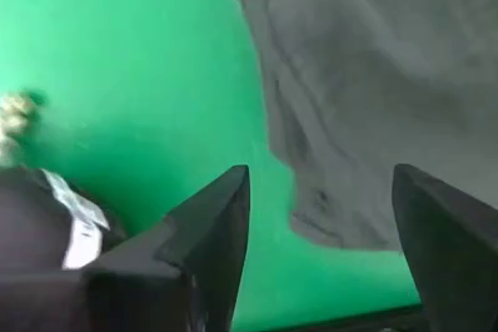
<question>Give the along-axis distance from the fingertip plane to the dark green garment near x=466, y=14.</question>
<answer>It's 107 millimetres.</answer>
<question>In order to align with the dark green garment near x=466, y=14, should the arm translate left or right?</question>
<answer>I'd say right.</answer>
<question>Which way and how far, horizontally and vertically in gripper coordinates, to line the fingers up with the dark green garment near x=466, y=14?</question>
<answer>It's 76 millimetres to the right and 33 millimetres up.</answer>
